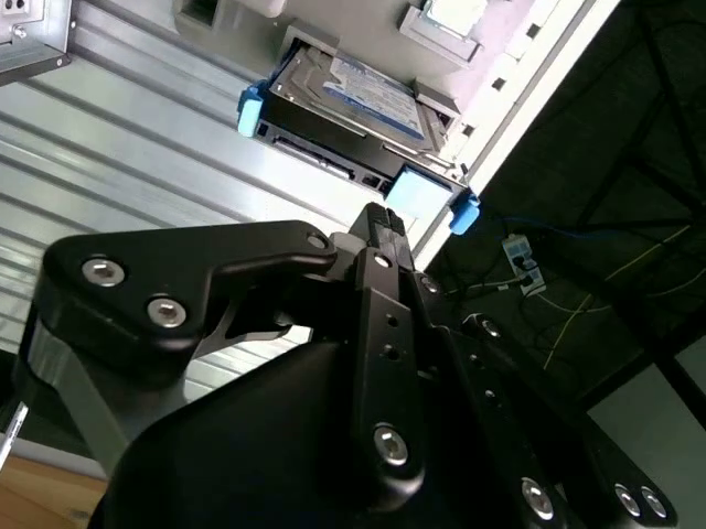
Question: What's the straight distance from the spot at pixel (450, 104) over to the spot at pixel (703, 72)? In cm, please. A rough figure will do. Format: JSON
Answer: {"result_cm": 116}

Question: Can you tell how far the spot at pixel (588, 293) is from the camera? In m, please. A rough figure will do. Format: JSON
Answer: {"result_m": 1.45}

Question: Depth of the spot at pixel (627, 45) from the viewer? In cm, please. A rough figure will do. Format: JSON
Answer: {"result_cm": 104}

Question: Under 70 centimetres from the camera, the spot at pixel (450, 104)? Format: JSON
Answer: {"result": true}

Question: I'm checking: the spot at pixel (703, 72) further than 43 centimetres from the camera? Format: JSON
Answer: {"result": true}

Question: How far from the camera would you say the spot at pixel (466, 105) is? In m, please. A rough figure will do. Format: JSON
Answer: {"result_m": 0.33}

